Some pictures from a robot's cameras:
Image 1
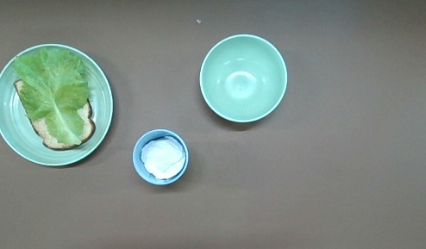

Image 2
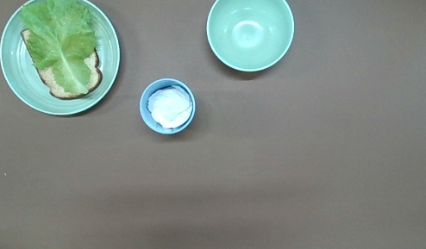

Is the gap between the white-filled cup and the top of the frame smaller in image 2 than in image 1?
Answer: yes
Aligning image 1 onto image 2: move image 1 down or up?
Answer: up
